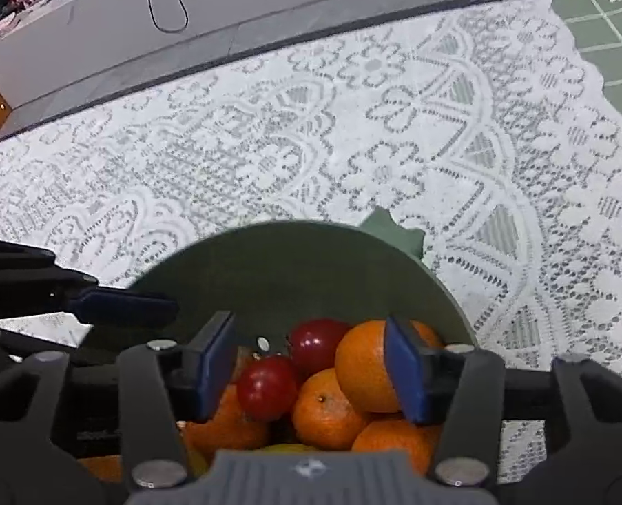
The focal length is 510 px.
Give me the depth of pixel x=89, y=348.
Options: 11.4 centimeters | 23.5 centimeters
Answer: 23.5 centimeters
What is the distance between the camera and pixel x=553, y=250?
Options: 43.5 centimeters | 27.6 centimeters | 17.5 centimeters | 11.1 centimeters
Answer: 27.6 centimeters
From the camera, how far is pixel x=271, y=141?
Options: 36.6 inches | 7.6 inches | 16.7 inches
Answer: 16.7 inches
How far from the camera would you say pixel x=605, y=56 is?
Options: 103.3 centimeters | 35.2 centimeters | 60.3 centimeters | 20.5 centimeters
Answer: 35.2 centimeters
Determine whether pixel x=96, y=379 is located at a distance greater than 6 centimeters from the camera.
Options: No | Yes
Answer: Yes
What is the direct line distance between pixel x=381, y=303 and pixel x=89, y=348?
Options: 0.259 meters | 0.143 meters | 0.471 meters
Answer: 0.143 meters
